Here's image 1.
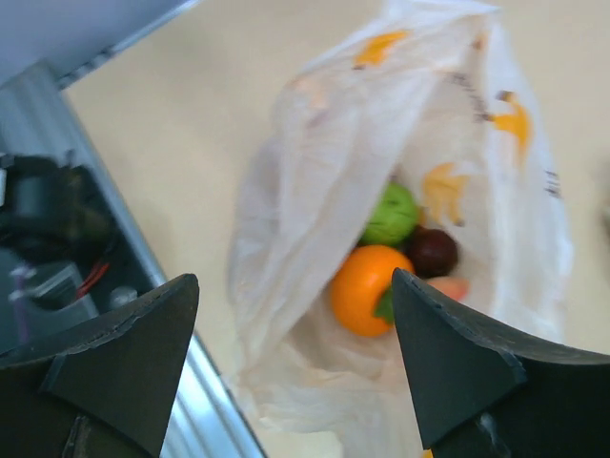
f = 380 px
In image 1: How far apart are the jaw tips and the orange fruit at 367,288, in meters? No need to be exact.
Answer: About 0.18m straight-line.
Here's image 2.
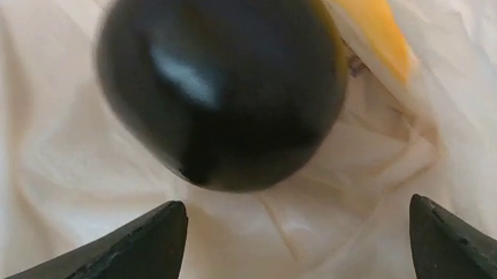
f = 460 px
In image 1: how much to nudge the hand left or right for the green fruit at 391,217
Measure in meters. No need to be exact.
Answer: 0.08m to the right, approximately.
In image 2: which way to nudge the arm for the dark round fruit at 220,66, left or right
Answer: My answer: left.
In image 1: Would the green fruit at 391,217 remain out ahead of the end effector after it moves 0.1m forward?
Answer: Yes.
